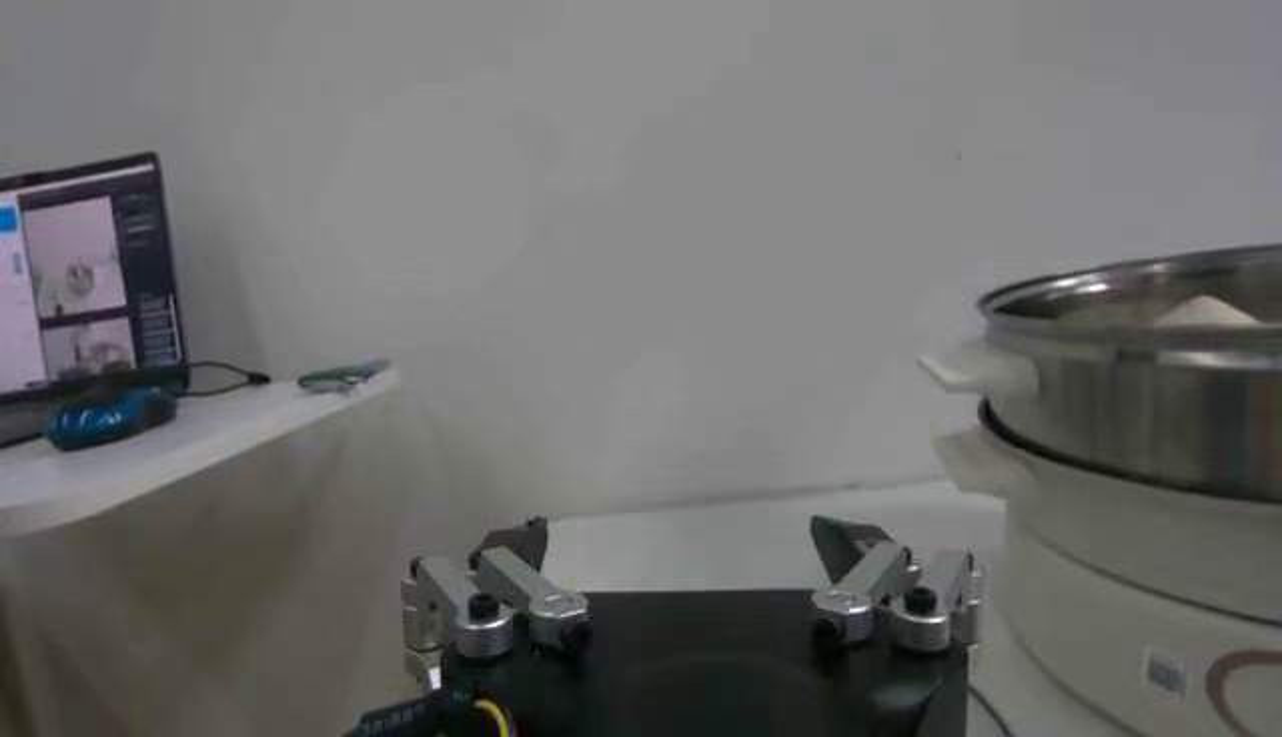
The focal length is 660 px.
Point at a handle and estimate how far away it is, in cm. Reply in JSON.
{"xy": [976, 369], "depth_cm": 36.2}
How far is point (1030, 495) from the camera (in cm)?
36.3
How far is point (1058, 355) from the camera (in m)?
0.328
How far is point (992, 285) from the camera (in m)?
0.651
